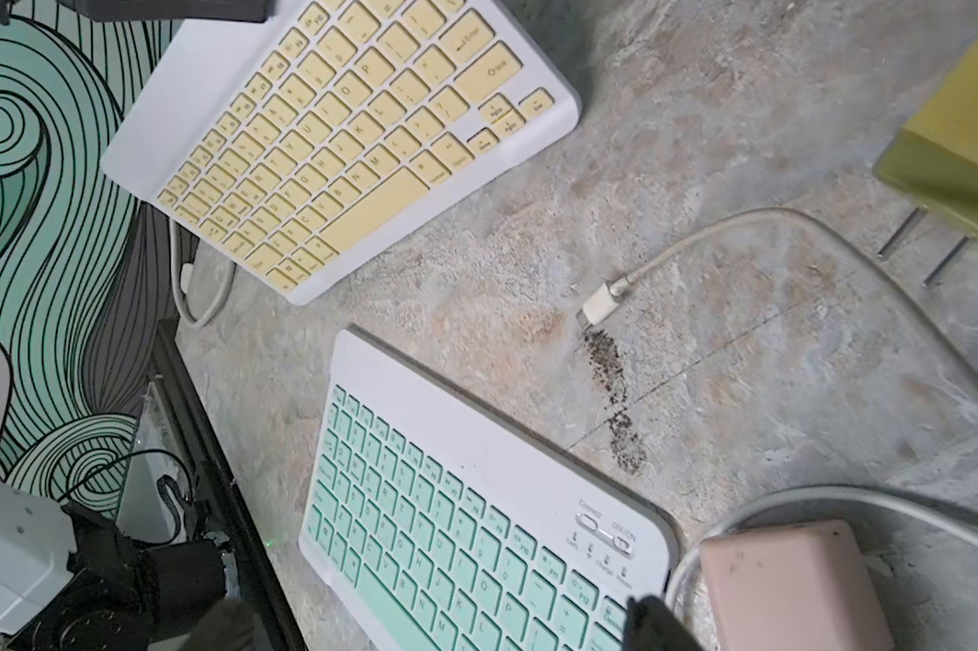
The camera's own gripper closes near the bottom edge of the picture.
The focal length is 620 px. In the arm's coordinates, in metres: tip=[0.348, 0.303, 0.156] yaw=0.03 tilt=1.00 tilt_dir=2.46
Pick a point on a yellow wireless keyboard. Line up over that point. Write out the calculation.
Yellow wireless keyboard: pixel (392, 92)
Spot straight below the gripper: (803, 497)
Offset right in the picture ≈ -0.142 m
Offset up in the picture ≈ 0.151 m
Picture right, in the arm's axes = (cos(yaw), sin(yaw)) = (cos(0.03), sin(0.03)) = (1.000, 0.030)
Picture up, in the arm's axes = (-sin(yaw), cos(yaw)) = (-0.030, 1.000)
Move = offset right × picture right + offset up × picture up = -0.142 × (1.000, 0.030) + 0.151 × (-0.030, 1.000) = (-0.147, 0.147) m
Goal = tip + move = (0.348, 0.303) + (-0.147, 0.147) = (0.201, 0.450) m
Distance to move = √((-0.147)² + 0.147²) = 0.208 m
Lined up before the move (within 0.02 m)? 0.208 ≥ 0.02, so no
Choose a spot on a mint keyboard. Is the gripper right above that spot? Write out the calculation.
Mint keyboard: pixel (503, 627)
Spot straight below the gripper: (803, 497)
Offset right in the picture ≈ -0.126 m
Offset up in the picture ≈ -0.074 m
Picture right, in the arm's axes = (cos(yaw), sin(yaw)) = (cos(0.03), sin(0.03)) = (1.000, 0.030)
Picture up, in the arm's axes = (-sin(yaw), cos(yaw)) = (-0.030, 1.000)
Move = offset right × picture right + offset up × picture up = -0.126 × (1.000, 0.030) + (-0.074) × (-0.030, 1.000) = (-0.124, -0.078) m
Goal = tip + move = (0.348, 0.303) + (-0.124, -0.078) = (0.224, 0.225) m
Distance to move = √((-0.124)² + (-0.078)²) = 0.146 m
Lined up (within 0.02 m)? 0.146 ≥ 0.02, so no
